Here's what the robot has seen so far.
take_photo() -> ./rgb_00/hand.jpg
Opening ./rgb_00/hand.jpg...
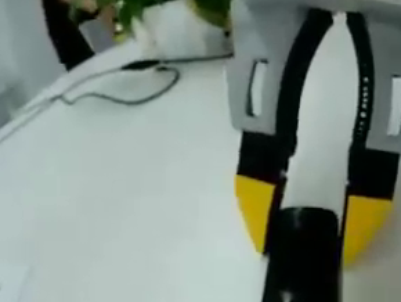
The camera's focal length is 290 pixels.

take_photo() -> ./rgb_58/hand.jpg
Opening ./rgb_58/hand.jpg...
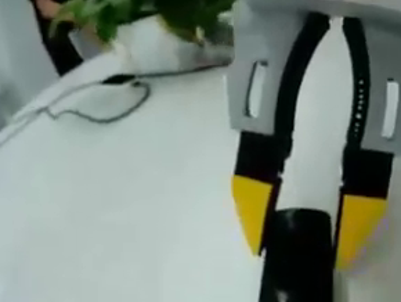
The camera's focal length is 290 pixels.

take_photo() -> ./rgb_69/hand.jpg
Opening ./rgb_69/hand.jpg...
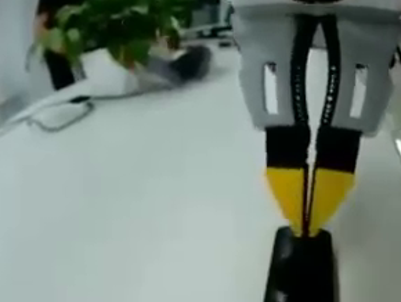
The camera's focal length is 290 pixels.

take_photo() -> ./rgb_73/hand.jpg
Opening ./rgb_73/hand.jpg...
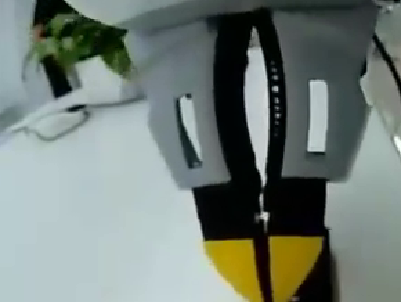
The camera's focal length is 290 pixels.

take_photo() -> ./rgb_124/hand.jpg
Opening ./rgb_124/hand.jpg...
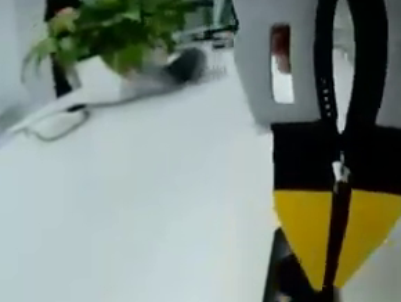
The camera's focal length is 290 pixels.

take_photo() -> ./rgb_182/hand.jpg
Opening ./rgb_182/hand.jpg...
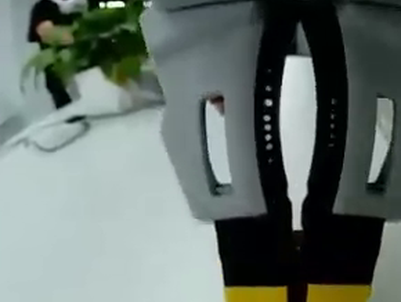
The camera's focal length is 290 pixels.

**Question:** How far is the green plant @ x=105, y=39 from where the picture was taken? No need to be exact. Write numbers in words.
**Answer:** Six hundred fifty-five millimetres.

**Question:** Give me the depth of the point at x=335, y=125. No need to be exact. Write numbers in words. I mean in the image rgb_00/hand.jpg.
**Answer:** Two hundred sixty-two millimetres.

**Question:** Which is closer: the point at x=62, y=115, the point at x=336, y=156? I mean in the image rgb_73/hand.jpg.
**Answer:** The point at x=336, y=156.

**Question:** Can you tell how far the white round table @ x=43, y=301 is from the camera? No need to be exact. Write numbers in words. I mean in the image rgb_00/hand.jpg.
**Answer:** One hundred seventy-six millimetres.

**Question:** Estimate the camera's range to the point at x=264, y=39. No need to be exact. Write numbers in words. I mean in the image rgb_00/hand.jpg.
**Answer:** One hundred twenty millimetres.

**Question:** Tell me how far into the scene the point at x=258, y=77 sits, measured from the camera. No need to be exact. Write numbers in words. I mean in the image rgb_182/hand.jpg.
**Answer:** Seventy-five millimetres.

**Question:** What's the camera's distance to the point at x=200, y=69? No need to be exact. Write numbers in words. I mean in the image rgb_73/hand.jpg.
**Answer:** Ninety-nine millimetres.

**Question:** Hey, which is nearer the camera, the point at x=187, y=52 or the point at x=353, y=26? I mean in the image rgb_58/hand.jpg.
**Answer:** The point at x=353, y=26.

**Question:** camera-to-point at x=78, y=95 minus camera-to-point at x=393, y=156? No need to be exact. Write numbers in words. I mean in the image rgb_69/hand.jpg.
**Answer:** Six hundred thirty-three millimetres.

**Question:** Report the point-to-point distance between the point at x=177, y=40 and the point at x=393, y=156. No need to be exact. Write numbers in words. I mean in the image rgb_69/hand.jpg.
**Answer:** Six hundred six millimetres.

